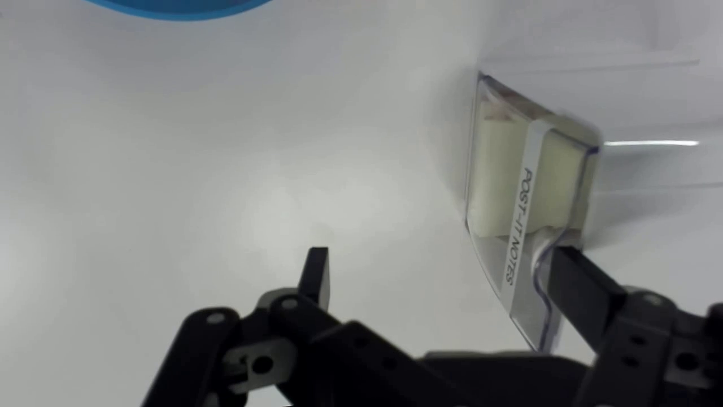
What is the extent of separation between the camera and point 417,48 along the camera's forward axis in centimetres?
24.3

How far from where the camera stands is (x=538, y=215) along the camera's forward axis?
17.6 cm

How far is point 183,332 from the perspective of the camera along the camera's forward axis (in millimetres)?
103

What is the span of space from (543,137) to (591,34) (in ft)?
0.432

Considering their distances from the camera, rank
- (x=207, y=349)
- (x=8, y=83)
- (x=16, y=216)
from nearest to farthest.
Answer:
(x=207, y=349), (x=8, y=83), (x=16, y=216)

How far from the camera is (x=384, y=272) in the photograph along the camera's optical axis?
1.077 feet

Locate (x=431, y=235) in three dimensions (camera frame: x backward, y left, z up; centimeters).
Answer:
(-31.3, -5.1, -2.2)

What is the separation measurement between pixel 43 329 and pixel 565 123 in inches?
15.48

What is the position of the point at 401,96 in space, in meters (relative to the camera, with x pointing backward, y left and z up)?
(-0.258, -0.024, 0.068)

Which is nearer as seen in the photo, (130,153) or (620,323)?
(620,323)

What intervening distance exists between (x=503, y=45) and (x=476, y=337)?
0.251m

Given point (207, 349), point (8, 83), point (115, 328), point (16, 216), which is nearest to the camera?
point (207, 349)

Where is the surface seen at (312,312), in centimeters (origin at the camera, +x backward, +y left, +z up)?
(-11.2, 1.4, -2.9)

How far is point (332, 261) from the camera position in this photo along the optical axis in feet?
1.045

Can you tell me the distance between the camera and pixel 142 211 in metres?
0.282

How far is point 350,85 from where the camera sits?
25.1 cm

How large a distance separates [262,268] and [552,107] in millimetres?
230

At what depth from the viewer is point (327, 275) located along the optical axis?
0.146 m

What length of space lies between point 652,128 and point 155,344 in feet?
1.216

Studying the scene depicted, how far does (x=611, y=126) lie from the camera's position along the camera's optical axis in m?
0.144

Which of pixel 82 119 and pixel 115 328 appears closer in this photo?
pixel 82 119

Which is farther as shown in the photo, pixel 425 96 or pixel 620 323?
pixel 425 96

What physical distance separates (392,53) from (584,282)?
0.546 feet
